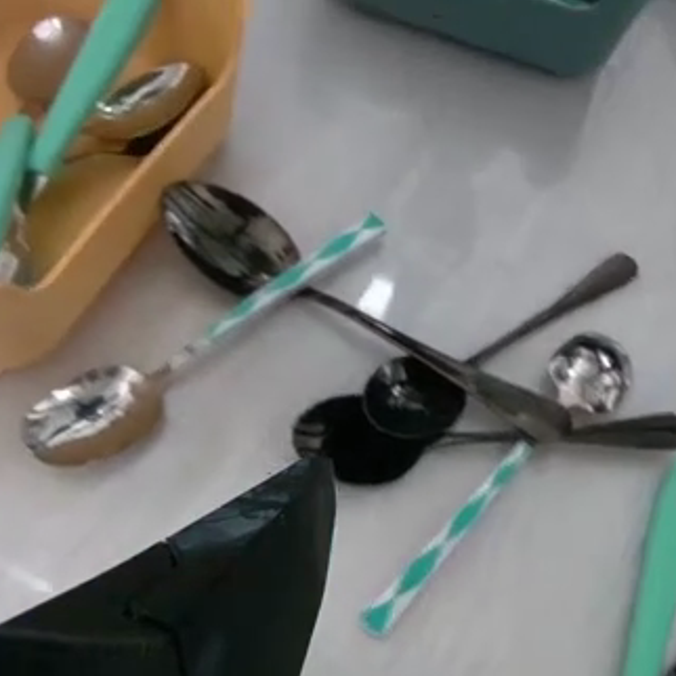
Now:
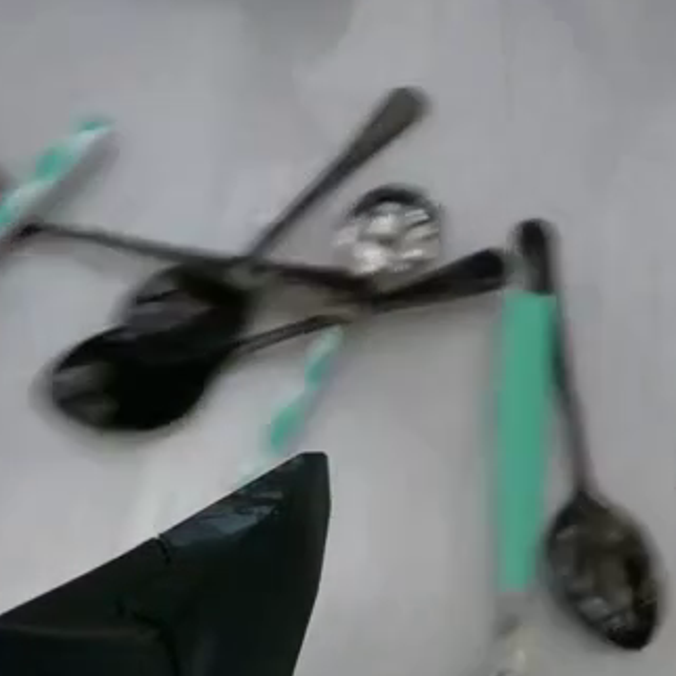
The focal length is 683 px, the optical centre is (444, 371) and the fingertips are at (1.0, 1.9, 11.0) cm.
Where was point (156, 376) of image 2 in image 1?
[373, 442]
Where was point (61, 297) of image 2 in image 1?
[316, 356]
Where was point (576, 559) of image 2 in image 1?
out of view
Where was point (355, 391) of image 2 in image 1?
[531, 503]
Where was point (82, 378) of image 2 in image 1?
[313, 427]
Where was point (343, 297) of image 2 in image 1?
[538, 420]
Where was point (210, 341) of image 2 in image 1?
[426, 426]
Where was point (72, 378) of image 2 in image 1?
[306, 425]
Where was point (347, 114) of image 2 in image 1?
[572, 262]
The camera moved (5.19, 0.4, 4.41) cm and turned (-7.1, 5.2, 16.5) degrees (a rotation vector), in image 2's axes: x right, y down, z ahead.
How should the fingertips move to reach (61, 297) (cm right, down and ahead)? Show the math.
Same point in image 1: (316, 356)
Lens distortion: small
With the camera's turn undone = (316, 356) rotated by (7.1, -5.2, -16.5) degrees = (239, 318)
Disparity in x = 239 - 61 = 178 px
Pixels from centre = 239 - 444 = -205 px
Depth = (focal length * move right - pixels from centre * move ahead) / disparity = (683 * 5.19 - (-205) * 4.41) / 178 = (3544.77 - (-904.05)) / 178 = 4448.82 / 178 = 25.0 cm
Right of the camera ≈ -14.2 cm
Down from the camera ≈ -2.8 cm
Offset = (right, down, depth) - fingertips = (-14.2, -2.8, 25.0) - (1.0, 1.9, 11.0) = (-15.2, -4.7, 14.0) cm
Between the fingers? no
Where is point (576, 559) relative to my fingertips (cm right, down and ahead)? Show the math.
Same point in image 1: out of view, so can't triangulate
Estimated depth ≈ 23.1 cm
Right of the camera = (x - centre x) * depth / focal length = (576 - 444) * 23.1 / 683 = 4.5 cm
Down from the camera = (y - centre y) * depth / focal length = (559 - 371) * 23.1 / 683 = 6.4 cm
Offset = (right, down, depth) - fingertips = (4.5, 6.4, 23.1) - (1.0, 1.9, 11.0) = (3.5, 4.5, 12.1) cm
Between the fingers? no
